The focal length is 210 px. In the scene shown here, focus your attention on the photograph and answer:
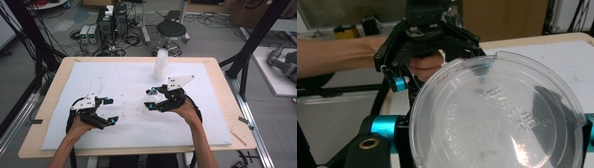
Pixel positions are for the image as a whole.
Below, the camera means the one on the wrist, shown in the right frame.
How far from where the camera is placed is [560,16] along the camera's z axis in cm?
182.1

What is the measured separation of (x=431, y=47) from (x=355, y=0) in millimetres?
2245

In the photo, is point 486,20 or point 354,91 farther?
point 486,20

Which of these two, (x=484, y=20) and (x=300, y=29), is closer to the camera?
(x=484, y=20)

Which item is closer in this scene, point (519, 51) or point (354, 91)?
point (519, 51)

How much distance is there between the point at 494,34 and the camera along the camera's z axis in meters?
1.936

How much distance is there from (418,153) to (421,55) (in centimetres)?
22.8

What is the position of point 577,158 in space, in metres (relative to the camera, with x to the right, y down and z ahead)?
(0.049, 0.027, 0.072)

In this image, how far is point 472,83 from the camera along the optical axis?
89 millimetres

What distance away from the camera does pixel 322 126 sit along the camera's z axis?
1.239 meters

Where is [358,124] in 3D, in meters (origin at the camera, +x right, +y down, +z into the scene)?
(-0.489, 0.234, 1.216)

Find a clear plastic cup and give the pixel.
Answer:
(498, 133)

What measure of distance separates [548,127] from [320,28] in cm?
269.3

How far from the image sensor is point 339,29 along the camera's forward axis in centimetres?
214.4

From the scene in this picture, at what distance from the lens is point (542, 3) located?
1.779m

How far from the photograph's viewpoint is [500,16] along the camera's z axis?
184.0 cm

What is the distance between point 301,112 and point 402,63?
1.408 metres

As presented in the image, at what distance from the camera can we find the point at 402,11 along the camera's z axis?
7.535ft
